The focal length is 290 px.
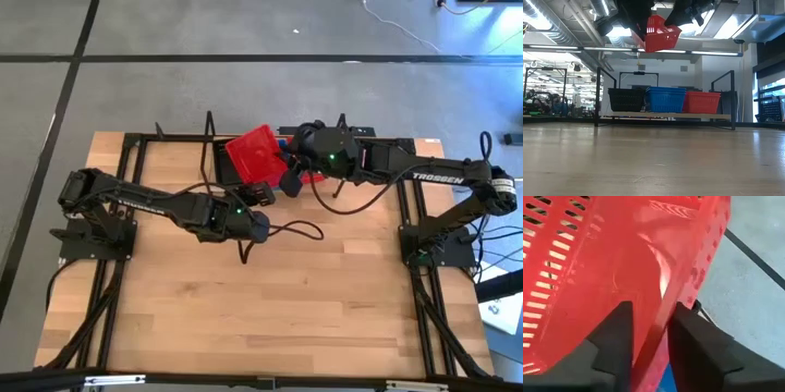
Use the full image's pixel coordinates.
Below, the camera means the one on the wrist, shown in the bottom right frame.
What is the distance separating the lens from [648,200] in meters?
0.185

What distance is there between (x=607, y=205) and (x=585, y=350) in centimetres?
15.3

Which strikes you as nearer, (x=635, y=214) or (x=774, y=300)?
(x=635, y=214)

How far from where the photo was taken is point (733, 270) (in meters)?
1.677

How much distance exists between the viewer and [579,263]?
0.657 ft

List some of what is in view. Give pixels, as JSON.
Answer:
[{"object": "basket wall", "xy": [650, 321]}]

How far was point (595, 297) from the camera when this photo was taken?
0.190m

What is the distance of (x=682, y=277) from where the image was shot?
0.322 feet

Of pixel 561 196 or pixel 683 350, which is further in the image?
pixel 561 196

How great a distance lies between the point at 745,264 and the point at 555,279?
165.2cm

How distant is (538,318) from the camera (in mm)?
195

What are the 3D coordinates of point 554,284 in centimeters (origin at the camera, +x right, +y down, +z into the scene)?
(-7.1, -0.7, 19.7)

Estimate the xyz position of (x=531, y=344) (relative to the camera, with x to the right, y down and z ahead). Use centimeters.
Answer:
(-8.5, 3.5, 19.3)

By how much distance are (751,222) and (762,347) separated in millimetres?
1002

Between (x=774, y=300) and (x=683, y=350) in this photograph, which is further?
(x=774, y=300)

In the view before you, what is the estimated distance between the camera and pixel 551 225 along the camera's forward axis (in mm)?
186

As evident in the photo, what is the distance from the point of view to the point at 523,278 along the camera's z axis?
182mm

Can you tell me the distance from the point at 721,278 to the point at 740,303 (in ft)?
0.558
